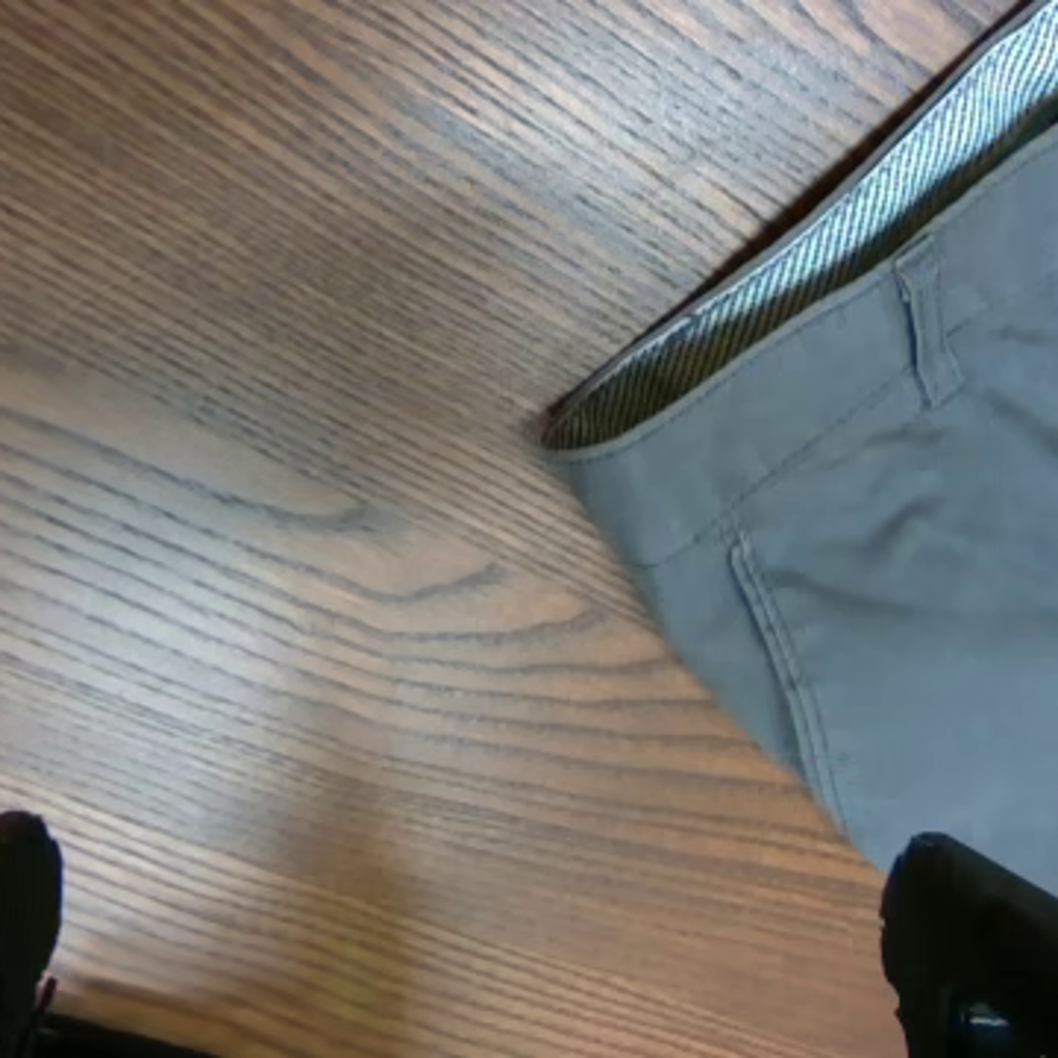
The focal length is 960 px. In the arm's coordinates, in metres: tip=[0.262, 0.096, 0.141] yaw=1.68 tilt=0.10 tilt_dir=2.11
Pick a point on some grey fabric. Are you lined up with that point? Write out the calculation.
Grey fabric: pixel (1009, 527)
Where the gripper would land: (418, 420)
Error right in the image ≈ 0.162 m
Error up in the image ≈ -0.033 m
Image right, in the arm's axes = (cos(yaw), sin(yaw)) = (cos(1.68), sin(1.68)) = (-0.109, 0.994)
Image up, in the arm's axes = (-sin(yaw), cos(yaw)) = (-0.994, -0.109)
Move = error right × image right + error up × image up = 0.162 × (-0.109, 0.994) + (-0.033) × (-0.994, -0.109) = (0.015, 0.165) m
Target = tip + move = (0.262, 0.096) + (0.015, 0.165) = (0.277, 0.261) m
Length of the move = √(0.015² + 0.165²) = 0.166 m
Lined up (within 0.02 m)? 0.166 ≥ 0.02, so no
